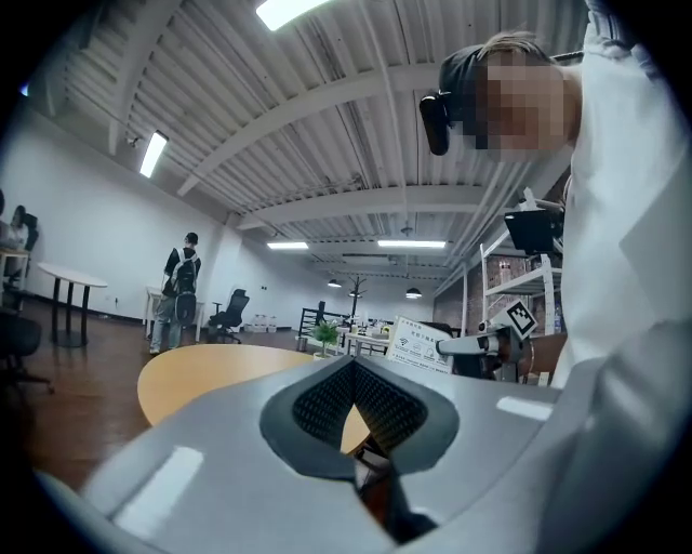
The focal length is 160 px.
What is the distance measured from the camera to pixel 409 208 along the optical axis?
2.268 m

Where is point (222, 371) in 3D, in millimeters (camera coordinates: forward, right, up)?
(565, -571, -437)

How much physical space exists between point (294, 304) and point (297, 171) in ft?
14.872

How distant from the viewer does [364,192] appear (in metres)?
2.466

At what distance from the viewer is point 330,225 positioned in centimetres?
385.5

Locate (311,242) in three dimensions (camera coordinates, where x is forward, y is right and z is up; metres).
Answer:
(4.860, -1.114, 0.995)

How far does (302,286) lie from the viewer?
19.484 feet

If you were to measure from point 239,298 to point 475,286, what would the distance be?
5.215 metres

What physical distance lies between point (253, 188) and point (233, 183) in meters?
0.436

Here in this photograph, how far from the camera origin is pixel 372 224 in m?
3.575

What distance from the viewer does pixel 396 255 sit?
182.16 inches

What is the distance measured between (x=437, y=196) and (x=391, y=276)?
311.9 centimetres

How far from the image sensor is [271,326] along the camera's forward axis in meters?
4.929

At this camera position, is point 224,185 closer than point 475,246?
Yes

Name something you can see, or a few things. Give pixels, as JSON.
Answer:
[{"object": "card stand", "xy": [420, 345]}]

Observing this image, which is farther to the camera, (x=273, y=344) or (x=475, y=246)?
(x=273, y=344)

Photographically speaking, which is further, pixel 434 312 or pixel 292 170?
pixel 434 312

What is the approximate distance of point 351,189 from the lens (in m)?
2.572
